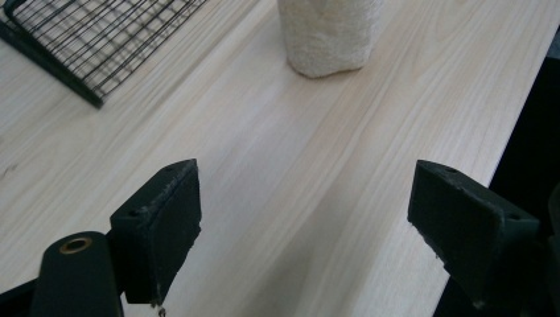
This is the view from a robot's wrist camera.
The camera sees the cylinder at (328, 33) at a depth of 6.4 in.
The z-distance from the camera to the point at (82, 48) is 8.9 in.
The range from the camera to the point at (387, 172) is 6.9 in.
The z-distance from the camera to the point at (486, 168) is 6.8 in.
